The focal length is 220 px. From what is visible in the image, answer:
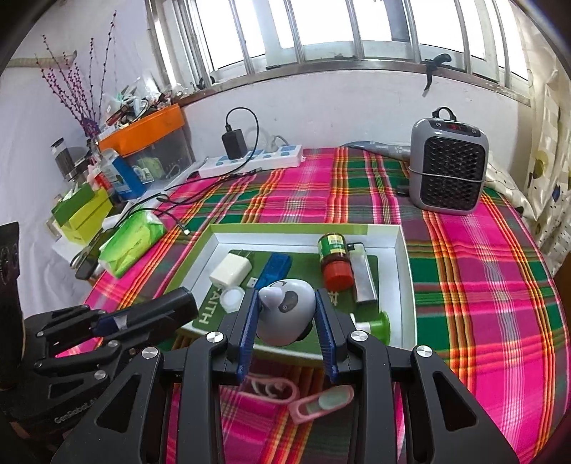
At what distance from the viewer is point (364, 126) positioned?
453 millimetres

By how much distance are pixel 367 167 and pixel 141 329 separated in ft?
1.43

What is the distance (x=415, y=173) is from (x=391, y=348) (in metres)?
0.26

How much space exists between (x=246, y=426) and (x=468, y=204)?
36.3 cm

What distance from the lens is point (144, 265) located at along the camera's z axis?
309mm

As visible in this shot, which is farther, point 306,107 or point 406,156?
point 306,107

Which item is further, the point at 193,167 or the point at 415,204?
the point at 193,167

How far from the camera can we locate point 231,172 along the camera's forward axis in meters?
0.49

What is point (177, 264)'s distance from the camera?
0.963 feet

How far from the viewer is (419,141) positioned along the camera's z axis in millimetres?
218

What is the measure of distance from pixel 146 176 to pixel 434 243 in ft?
2.28

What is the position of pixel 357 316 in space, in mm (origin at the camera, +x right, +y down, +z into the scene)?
(68, 71, 187)

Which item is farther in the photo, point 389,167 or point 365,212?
point 389,167

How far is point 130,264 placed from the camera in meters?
0.31

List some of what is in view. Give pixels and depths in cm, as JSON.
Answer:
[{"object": "grey panda toy", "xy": [286, 311], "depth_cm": 11.0}, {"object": "green tray", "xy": [407, 271], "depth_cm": 17.7}]

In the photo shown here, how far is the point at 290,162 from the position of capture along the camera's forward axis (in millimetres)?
444

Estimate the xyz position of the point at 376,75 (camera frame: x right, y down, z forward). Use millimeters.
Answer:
(207, -369, 358)

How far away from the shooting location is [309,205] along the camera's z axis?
1.070 feet
